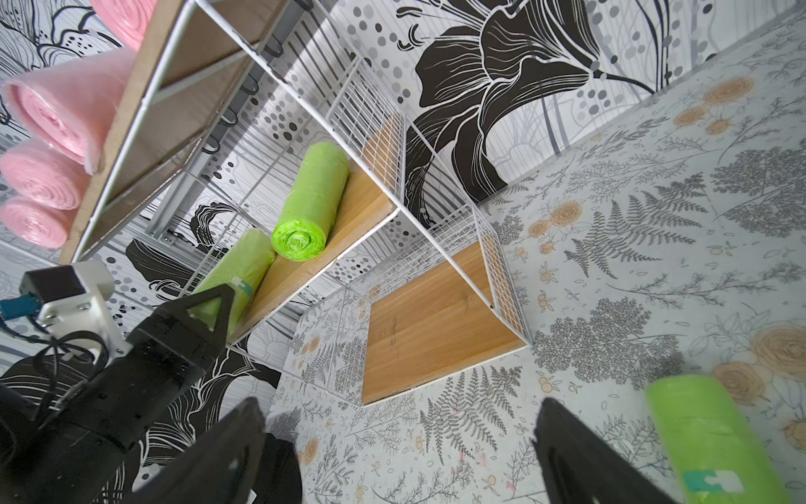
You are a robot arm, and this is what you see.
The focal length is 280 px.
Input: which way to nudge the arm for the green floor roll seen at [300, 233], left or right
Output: The answer is left.
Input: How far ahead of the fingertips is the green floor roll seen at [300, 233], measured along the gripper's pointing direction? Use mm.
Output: About 166 millimetres along the axis.
